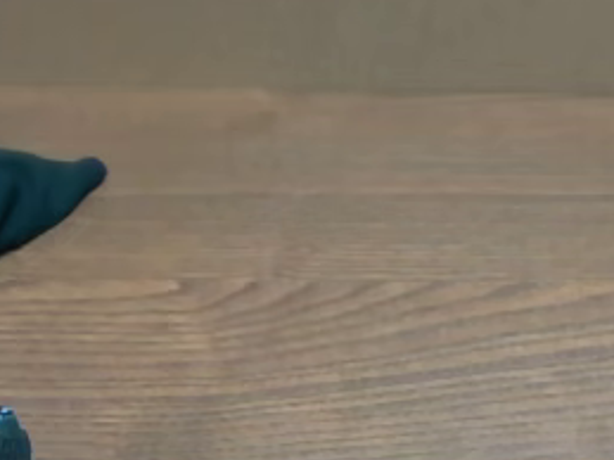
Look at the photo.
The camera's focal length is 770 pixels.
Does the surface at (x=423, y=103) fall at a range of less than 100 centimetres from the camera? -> yep
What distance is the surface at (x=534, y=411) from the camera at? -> 32.6 centimetres
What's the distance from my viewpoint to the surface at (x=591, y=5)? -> 56.4 centimetres
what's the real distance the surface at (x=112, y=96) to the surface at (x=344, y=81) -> 18.0 centimetres
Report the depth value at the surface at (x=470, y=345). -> 36.1 centimetres
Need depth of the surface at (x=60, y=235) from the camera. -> 44.7 centimetres
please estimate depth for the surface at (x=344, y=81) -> 61.2 centimetres
